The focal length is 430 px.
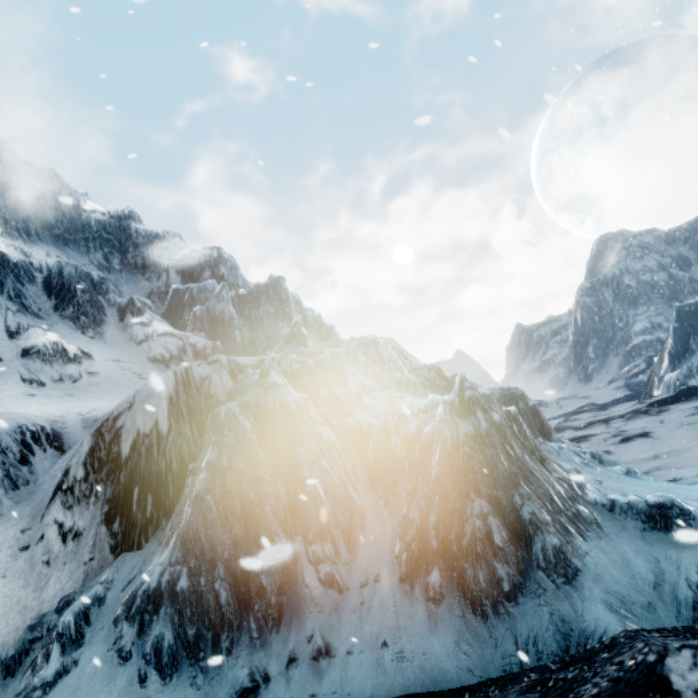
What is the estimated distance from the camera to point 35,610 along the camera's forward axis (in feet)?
20.2

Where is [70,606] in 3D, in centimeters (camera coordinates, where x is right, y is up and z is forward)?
(-374, -348, 612)

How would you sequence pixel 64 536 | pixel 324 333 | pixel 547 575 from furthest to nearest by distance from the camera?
pixel 324 333 → pixel 64 536 → pixel 547 575

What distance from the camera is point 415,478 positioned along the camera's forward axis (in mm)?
6454

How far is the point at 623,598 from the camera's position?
450cm

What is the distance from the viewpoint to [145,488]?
698 centimetres

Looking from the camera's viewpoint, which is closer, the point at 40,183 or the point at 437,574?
the point at 437,574

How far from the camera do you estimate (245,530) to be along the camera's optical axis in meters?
6.14

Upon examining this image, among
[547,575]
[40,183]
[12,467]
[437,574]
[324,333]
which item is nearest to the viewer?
[547,575]

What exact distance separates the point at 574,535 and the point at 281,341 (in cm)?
2107

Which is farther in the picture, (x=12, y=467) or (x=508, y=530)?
(x=12, y=467)

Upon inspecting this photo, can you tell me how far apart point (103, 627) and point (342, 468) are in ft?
11.9

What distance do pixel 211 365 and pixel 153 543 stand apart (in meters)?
3.25

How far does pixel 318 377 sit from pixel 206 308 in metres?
18.3

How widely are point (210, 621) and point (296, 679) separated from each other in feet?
4.27

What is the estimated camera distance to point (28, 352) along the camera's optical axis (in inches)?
641

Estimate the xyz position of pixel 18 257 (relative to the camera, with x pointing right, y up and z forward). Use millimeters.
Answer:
(-16959, 4721, 23334)

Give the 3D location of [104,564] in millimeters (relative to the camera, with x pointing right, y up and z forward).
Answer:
(-3560, -3177, 6615)

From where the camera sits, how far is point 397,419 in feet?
26.5

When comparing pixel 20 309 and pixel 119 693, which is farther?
pixel 20 309

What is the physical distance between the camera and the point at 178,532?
6286mm

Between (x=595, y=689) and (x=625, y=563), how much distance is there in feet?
9.62

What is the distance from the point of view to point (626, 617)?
14.0 ft
